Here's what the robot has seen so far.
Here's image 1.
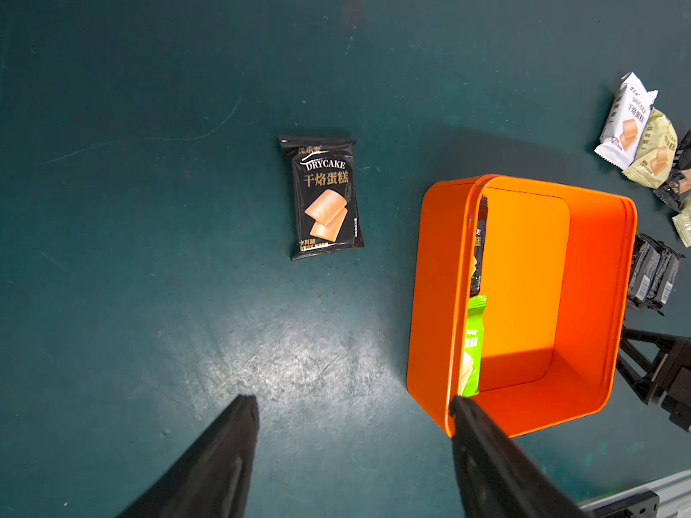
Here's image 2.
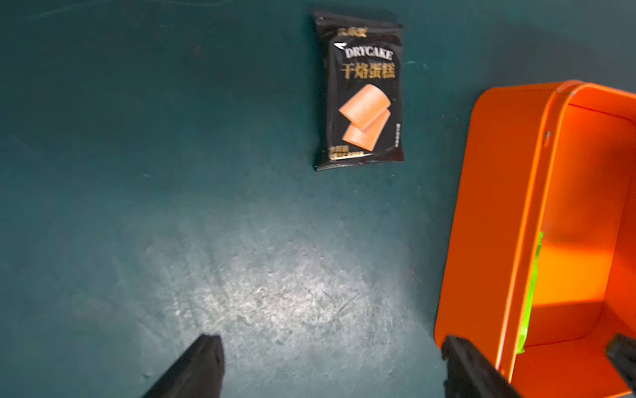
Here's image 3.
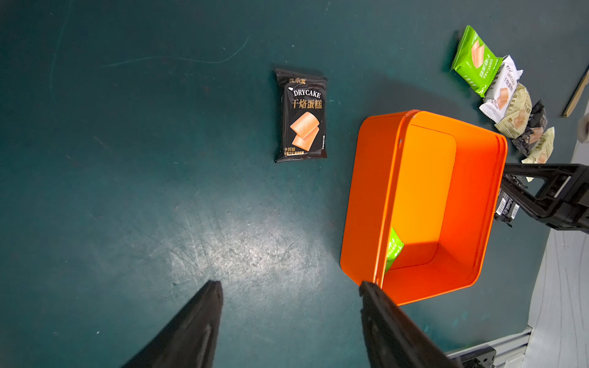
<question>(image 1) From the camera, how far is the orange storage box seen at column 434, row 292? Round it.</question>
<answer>Approximately 21 cm</answer>
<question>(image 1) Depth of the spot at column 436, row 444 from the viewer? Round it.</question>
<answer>Approximately 27 cm</answer>
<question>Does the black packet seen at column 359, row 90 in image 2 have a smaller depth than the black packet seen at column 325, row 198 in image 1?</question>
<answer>Yes</answer>
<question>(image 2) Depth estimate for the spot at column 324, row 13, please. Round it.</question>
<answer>Approximately 16 cm</answer>
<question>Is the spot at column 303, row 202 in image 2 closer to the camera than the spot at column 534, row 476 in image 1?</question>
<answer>No</answer>
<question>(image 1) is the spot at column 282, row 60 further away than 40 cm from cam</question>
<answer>No</answer>
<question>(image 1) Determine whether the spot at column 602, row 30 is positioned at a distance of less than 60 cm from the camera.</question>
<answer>Yes</answer>
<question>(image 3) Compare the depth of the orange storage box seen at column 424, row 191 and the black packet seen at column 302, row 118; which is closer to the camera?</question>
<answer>The black packet</answer>
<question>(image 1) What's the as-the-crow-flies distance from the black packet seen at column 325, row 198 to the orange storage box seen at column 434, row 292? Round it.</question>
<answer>Approximately 10 cm</answer>
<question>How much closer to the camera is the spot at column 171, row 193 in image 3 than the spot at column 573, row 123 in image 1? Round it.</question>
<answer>11 cm</answer>
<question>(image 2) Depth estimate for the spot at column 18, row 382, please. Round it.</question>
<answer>Approximately 16 cm</answer>
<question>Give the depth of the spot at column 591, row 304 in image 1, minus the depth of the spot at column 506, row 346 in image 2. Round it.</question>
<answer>9 cm</answer>
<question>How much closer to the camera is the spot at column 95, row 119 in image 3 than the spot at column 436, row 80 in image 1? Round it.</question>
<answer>8 cm</answer>
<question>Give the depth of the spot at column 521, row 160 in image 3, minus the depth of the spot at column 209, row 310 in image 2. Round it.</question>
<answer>20 cm</answer>
